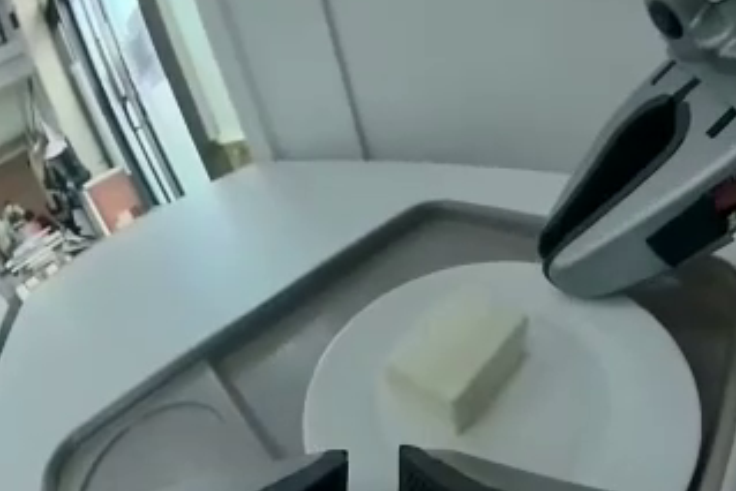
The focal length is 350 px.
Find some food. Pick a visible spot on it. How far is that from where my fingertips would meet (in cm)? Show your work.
Where the fingertips would meet: at (381, 438), depth ≈ 11.0 cm
Food: at (460, 353), depth ≈ 13.5 cm
Ahead = object depth - fingertip depth = 13.5 - 11.0 = 2.5 cm
Right of the fingertips ≈ 3.3 cm
Down from the fingertips ≈ -2.3 cm
Distance = √(ahead² + right² + down²) = √(2.5² + 3.3² + (-2.3)²) = 4.7 cm
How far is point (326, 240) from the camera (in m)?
0.329
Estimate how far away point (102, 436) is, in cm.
15.7
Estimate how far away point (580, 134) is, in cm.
38.6
